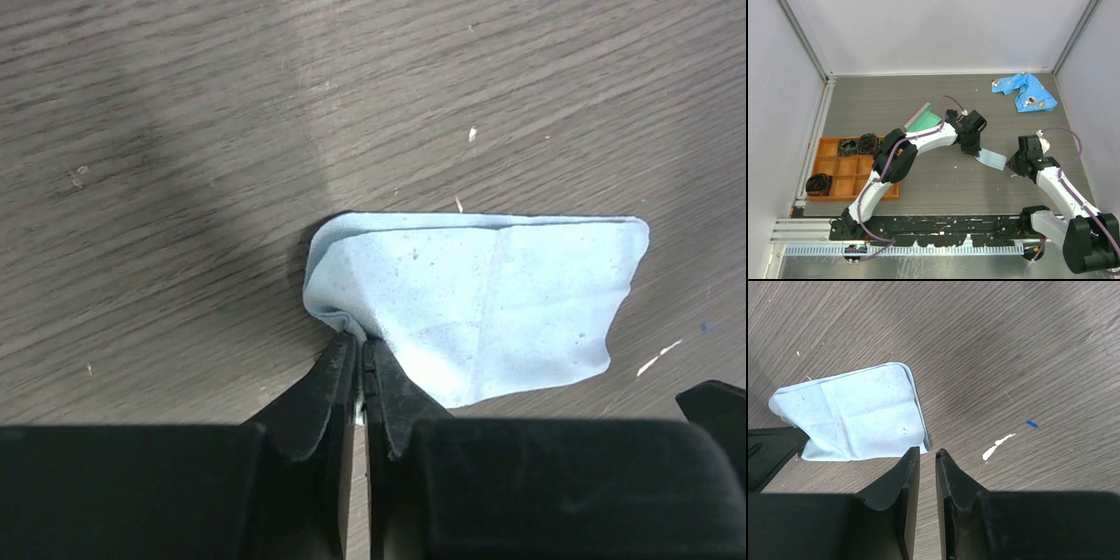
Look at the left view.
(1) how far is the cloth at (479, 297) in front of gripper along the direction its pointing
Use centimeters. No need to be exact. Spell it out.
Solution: two centimetres
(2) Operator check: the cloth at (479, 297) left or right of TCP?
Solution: right
